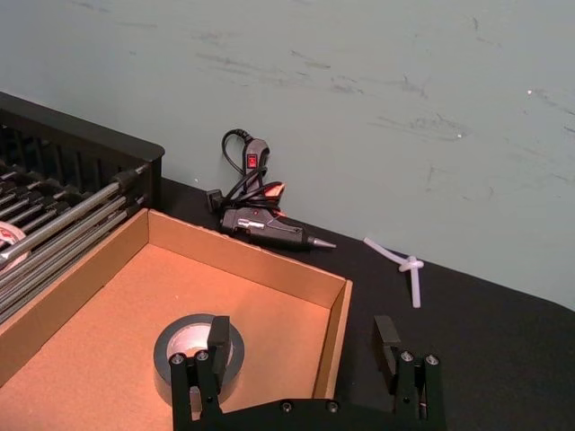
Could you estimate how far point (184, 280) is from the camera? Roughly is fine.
Roughly 32 cm.
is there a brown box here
Yes.
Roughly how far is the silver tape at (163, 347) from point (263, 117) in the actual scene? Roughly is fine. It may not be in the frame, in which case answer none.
Roughly 25 cm.
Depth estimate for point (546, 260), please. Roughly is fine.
Roughly 38 cm.
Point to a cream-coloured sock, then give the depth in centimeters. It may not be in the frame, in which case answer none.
none
